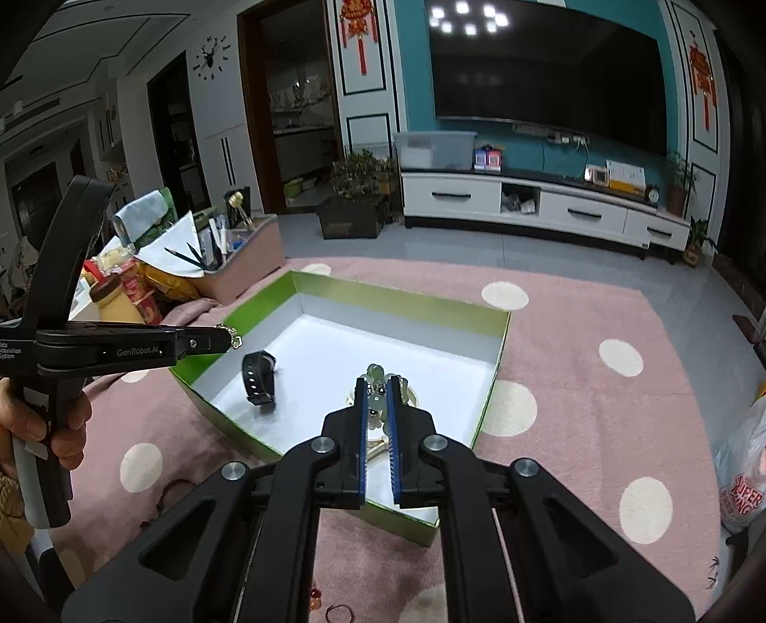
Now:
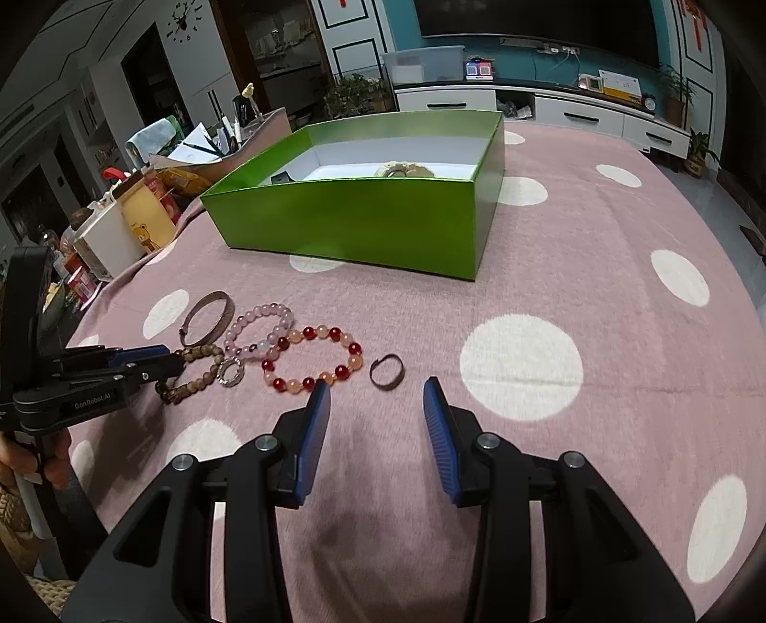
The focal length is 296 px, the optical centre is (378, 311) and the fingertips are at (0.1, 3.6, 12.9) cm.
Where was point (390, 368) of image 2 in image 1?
[342, 613]
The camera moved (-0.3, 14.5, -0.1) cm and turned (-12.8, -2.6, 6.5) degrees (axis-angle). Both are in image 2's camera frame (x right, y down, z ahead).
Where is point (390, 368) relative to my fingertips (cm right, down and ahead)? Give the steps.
In image 1: (342, 613)
Lens distortion: too large to triangulate
Estimated depth: about 16.4 cm
Right of the camera = (x - centre x) * depth / focal length = (390 - 378) * 16.4 / 296 = 0.7 cm
Down from the camera = (y - centre y) * depth / focal length = (368 - 311) * 16.4 / 296 = 3.2 cm
Offset = (right, down, depth) - fingertips = (0.7, 3.2, 16.4) - (0.1, 3.6, 12.9) = (0.6, -0.4, 3.5) cm
Between the fingers? no
